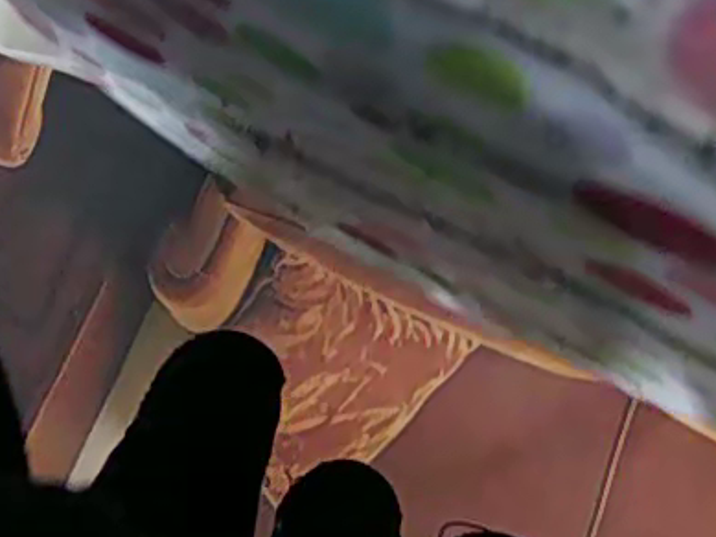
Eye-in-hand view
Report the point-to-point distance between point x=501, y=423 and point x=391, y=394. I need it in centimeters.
approximately 9.8 cm
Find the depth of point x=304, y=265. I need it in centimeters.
approximately 91.2 cm
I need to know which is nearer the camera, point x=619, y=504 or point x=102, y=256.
point x=619, y=504
